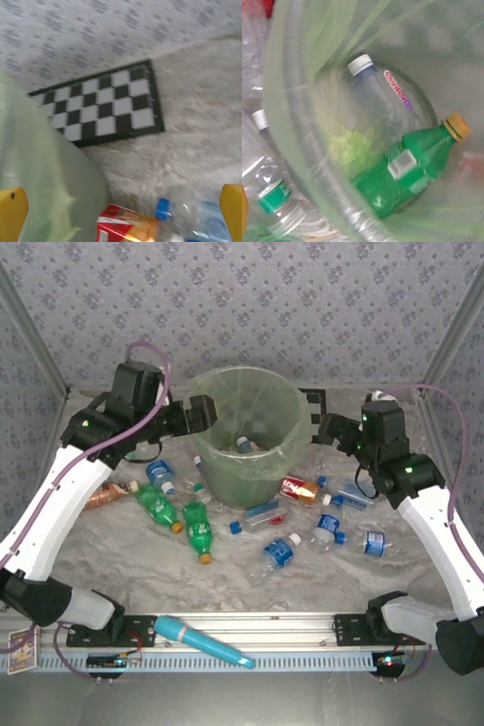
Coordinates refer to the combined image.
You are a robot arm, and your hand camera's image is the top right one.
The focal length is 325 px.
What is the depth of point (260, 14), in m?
0.384
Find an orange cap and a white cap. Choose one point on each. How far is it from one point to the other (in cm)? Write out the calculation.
Orange cap: at (457, 125), depth ~ 37.2 cm
White cap: at (360, 64), depth ~ 42.5 cm
Difference across the image ~ 13.9 cm
Depth difference = 42.5 - 37.2 = 5.3 cm
Total distance = sqrt(difference across the image**2 + depth difference**2) = sqrt(13.9**2 + 5.3**2) = 14.9 cm
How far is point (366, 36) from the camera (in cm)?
39.2
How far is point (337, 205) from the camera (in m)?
0.134
